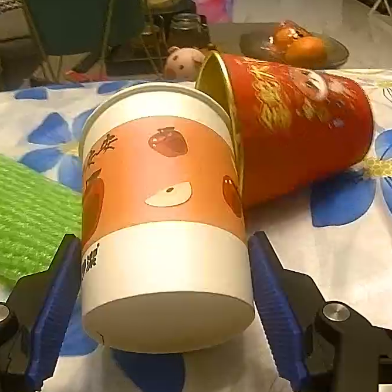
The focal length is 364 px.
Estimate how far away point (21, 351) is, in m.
0.066
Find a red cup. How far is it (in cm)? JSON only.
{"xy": [301, 129], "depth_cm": 14.8}
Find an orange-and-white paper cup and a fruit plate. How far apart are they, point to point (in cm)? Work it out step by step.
Orange-and-white paper cup: pixel (167, 217), depth ≈ 9.8 cm
Fruit plate: pixel (296, 47), depth ≈ 62.3 cm
Offset across the image ≈ 32.8 cm
Depth offset = 62.3 − 9.8 = 52.5 cm
Straight-line distance = √(offset across the image² + depth offset²) = √(32.8² + 52.5²) = 61.9 cm
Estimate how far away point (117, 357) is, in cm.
12.2
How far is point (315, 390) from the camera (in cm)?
6.0
